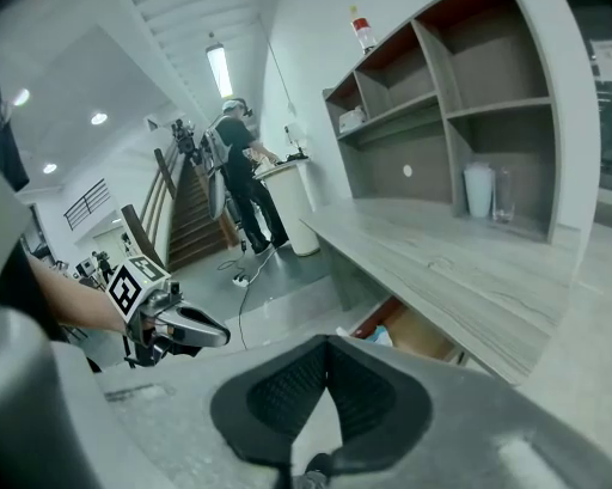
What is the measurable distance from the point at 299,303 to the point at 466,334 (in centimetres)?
110.7

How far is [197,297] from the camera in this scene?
155.9cm

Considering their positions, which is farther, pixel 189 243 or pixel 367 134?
pixel 189 243

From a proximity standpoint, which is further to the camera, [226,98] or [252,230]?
[226,98]

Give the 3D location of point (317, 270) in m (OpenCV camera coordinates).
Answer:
(0.081, 0.192, 1.300)

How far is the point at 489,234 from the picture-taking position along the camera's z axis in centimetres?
29.2

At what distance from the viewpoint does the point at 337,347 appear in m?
0.093

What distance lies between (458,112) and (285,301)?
1231 millimetres

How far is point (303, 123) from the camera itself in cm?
154.5

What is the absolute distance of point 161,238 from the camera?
9.518 feet

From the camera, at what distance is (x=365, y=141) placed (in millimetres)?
832

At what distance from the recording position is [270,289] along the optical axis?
1.276m

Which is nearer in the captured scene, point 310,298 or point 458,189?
point 458,189

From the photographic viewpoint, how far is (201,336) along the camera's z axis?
0.736 ft

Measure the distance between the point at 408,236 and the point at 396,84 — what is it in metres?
0.593

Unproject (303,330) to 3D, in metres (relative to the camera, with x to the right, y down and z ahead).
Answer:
(-0.029, 0.605, 1.204)

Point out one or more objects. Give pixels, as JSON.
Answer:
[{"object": "person", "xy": [244, 177]}]

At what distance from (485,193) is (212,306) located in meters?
1.684
